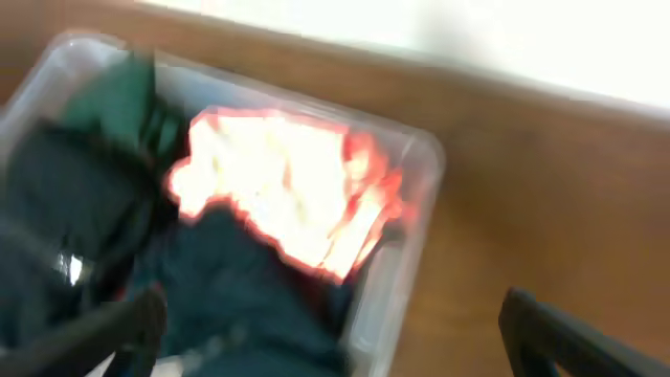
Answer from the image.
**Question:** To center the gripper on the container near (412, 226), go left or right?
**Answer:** right

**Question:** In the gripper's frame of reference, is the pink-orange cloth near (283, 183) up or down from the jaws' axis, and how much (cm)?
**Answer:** 5.6 down

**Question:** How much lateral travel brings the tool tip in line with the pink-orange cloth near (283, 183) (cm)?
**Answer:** 4.6 left

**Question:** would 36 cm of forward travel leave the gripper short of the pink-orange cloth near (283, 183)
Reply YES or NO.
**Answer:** NO

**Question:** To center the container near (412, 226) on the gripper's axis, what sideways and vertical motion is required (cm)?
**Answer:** 7.2 right, 9.0 down

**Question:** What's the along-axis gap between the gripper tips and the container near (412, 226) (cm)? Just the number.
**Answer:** 19.5

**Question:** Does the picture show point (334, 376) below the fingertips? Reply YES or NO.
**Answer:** YES

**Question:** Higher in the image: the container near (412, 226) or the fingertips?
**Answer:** the container near (412, 226)

